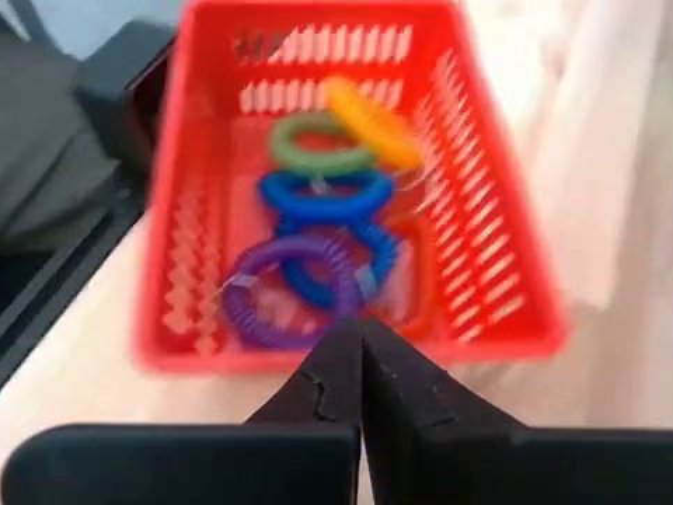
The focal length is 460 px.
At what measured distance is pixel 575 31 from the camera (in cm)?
27.7

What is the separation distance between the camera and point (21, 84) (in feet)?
1.462

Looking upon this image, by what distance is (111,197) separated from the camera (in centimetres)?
19.9

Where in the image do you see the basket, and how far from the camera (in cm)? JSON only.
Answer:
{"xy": [494, 281], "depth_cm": 15.3}

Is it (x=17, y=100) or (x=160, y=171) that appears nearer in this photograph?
(x=160, y=171)

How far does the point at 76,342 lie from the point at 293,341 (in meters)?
0.085

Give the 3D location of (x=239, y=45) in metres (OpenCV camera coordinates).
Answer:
(-0.043, -0.090, 0.196)

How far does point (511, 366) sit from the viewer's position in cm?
17.6

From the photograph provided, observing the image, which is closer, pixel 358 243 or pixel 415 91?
pixel 358 243

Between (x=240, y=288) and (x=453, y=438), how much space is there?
0.420 feet

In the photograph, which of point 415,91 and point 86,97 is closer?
point 86,97

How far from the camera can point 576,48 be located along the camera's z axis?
27.0 centimetres

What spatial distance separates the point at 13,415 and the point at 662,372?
0.795 feet

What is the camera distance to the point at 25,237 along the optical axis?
0.446 m

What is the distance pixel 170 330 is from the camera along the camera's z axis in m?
0.132

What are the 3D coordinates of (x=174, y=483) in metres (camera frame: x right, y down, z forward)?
(-0.012, 0.017, 0.033)

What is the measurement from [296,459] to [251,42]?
0.198m

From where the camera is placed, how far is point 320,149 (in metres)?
0.211
